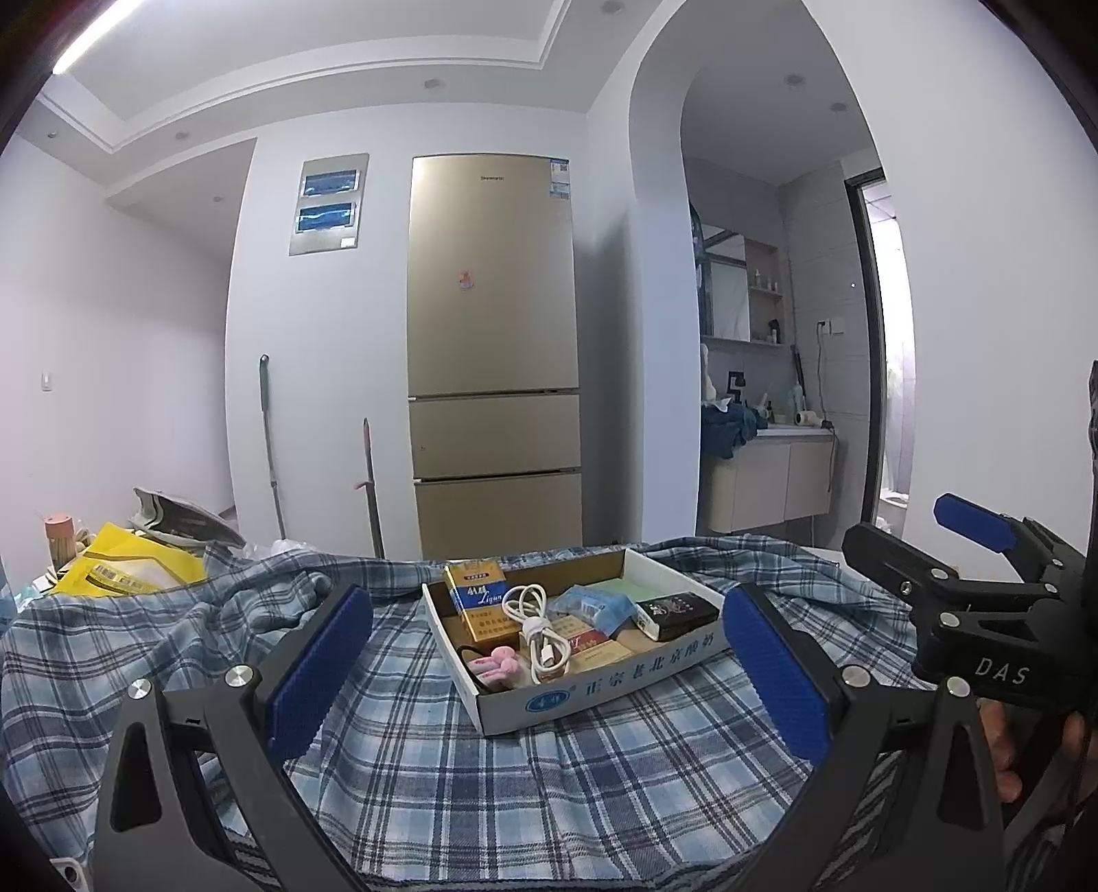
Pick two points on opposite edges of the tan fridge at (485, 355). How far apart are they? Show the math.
True size ≈ 51.0 cm
Opposite edges: (408, 358), (576, 353)
Apparent size = √((576 − 408)² + (358 − 353)²) = 168 px
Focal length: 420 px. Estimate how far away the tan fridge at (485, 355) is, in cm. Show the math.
Distance = focal length × true size ÷ apparent size = 420 × 51.0 ÷ 168 = 127.5 cm
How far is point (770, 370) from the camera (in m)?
1.995
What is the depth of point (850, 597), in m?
0.324
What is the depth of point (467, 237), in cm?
114.2
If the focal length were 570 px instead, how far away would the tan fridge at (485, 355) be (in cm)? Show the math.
Distance = focal length × true size ÷ apparent size = 570 × 51.0 ÷ 168 = 173.0 cm
